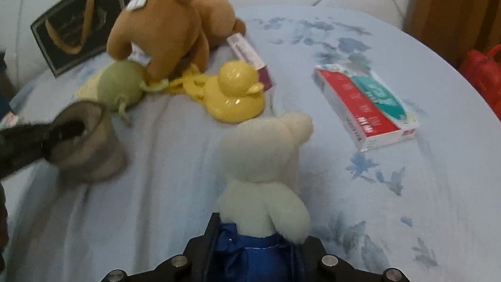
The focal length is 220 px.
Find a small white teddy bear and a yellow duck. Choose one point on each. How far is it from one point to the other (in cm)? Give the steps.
Small white teddy bear: at (266, 175), depth ≈ 10.6 cm
Yellow duck: at (234, 90), depth ≈ 16.7 cm
Gap across the image ≈ 6.7 cm
Depth gap = 16.7 - 10.6 = 6.1 cm
Total distance = sqrt(gap across the image^2 + depth gap^2) = sqrt(6.7^2 + 6.1^2) = 9.1 cm
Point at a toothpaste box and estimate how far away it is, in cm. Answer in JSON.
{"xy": [365, 105], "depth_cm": 17.3}
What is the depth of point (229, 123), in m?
0.192
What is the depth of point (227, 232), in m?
0.103
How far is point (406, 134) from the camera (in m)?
0.165
